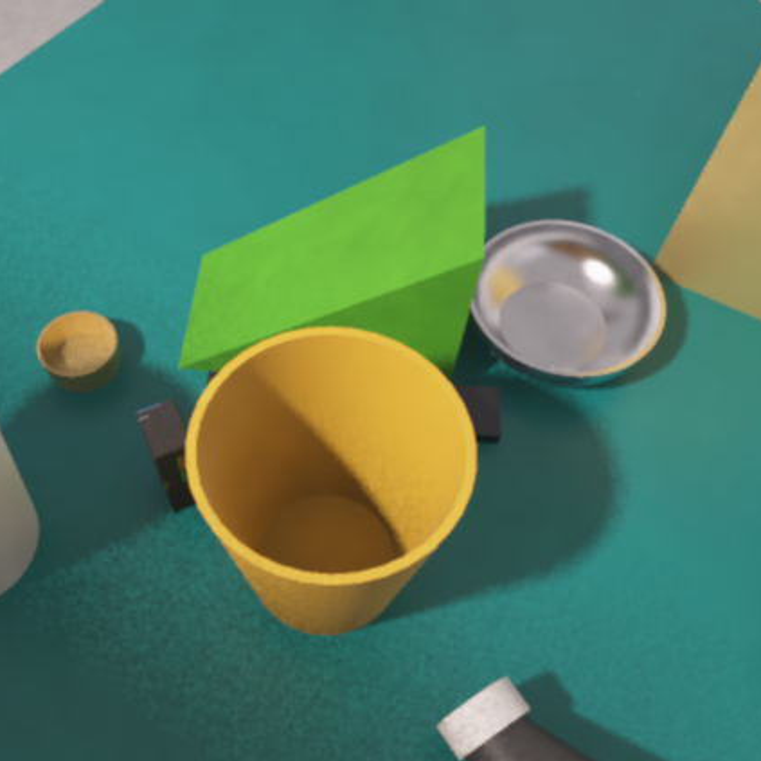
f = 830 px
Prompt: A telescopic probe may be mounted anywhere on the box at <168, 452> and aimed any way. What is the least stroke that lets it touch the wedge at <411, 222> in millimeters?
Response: 46 millimeters

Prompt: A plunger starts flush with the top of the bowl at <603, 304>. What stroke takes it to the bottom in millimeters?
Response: 23 millimeters

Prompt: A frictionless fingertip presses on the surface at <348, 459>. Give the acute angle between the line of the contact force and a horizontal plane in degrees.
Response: 8°

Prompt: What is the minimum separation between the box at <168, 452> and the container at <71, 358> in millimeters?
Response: 50 millimeters

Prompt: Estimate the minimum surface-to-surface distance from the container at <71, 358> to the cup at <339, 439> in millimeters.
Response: 96 millimeters

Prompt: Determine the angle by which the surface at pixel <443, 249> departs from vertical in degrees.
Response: 53°

